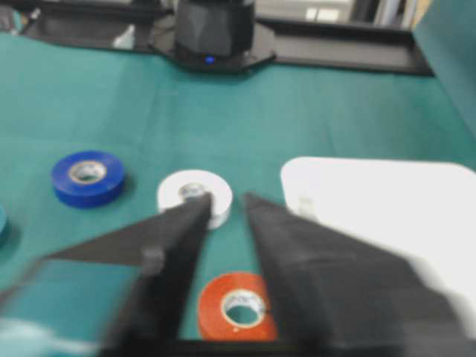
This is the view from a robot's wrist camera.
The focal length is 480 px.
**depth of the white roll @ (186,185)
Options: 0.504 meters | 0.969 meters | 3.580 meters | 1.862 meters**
0.504 meters

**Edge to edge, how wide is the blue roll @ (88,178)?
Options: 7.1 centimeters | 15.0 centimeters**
7.1 centimeters

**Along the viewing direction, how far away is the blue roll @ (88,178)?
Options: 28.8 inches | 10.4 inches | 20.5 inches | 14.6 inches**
20.5 inches

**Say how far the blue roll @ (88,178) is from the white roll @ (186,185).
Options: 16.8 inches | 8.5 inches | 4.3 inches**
4.3 inches

